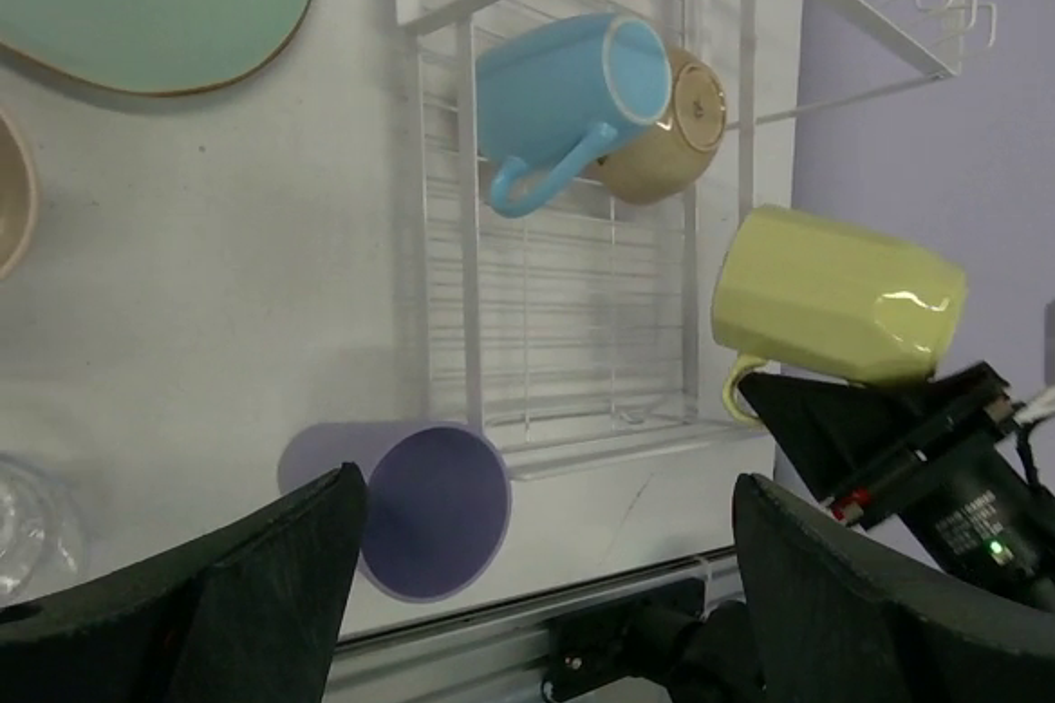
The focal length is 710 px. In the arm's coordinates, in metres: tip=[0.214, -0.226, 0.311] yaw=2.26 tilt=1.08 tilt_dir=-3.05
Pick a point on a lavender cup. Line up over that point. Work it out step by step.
Lavender cup: at (430, 514)
Going straight down, the gripper lands at: (141, 404)
Error right in the image ≈ 0.120 m
Error up in the image ≈ -0.061 m
Image right, in the arm's axes = (cos(yaw), sin(yaw)) = (cos(2.26), sin(2.26)) = (-0.636, 0.772)
Image up, in the arm's axes = (-sin(yaw), cos(yaw)) = (-0.772, -0.636)
Move = error right × image right + error up × image up = 0.120 × (-0.636, 0.772) + (-0.061) × (-0.772, -0.636) = (-0.029, 0.131) m
New position = tip + move = (0.214, -0.226) + (-0.029, 0.131) = (0.185, -0.095) m
Distance to move = √((-0.029)² + 0.131²) = 0.134 m
Lined up before moving (within 0.02 m)? 0.134 ≥ 0.02, so no
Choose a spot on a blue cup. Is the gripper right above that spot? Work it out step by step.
Blue cup: at (551, 80)
Going straight down, the gripper lands at: (141, 404)
Error right in the image ≈ 0.164 m
Error up in the image ≈ 0.173 m
Image right, in the arm's axes = (cos(yaw), sin(yaw)) = (cos(2.26), sin(2.26)) = (-0.636, 0.772)
Image up, in the arm's axes = (-sin(yaw), cos(yaw)) = (-0.772, -0.636)
Move = error right × image right + error up × image up = 0.164 × (-0.636, 0.772) + 0.173 × (-0.772, -0.636) = (-0.238, 0.017) m
New position = tip + move = (0.214, -0.226) + (-0.238, 0.017) = (-0.024, -0.209) m
Distance to move = √((-0.238)² + 0.017²) = 0.239 m
Lined up (within 0.02 m)? 0.239 ≥ 0.02, so no
